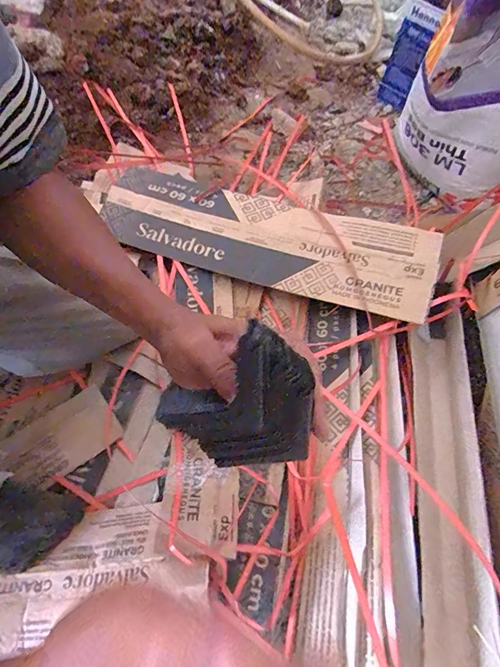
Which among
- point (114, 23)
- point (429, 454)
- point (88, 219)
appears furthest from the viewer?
point (114, 23)

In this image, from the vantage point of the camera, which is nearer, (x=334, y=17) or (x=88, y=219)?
(x=88, y=219)

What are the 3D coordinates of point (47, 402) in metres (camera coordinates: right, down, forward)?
(-0.318, 0.108, 0.593)

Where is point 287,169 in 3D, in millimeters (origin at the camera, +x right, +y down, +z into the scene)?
(89, -393, 905)

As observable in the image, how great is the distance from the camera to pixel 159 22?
0.966 metres

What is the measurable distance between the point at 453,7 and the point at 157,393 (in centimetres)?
79.5

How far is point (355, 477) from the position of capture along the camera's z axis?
526 millimetres

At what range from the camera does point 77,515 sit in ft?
1.675

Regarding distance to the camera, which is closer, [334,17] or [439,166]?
[439,166]

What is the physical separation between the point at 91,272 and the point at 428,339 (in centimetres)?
53.9

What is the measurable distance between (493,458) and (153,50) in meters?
1.107

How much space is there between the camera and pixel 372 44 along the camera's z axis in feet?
3.936

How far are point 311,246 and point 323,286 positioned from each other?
7.8cm

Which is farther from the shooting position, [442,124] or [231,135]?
[231,135]

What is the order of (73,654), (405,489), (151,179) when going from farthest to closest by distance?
(151,179), (405,489), (73,654)

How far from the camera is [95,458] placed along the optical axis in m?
0.553

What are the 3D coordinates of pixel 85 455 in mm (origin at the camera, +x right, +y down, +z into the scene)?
(-241, 180, 554)

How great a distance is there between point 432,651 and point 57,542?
49.4 cm

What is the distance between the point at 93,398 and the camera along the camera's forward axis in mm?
596

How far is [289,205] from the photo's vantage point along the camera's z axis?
2.312ft

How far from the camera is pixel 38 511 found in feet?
1.660

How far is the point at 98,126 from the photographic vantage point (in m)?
0.829

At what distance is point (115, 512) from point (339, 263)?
50.3cm
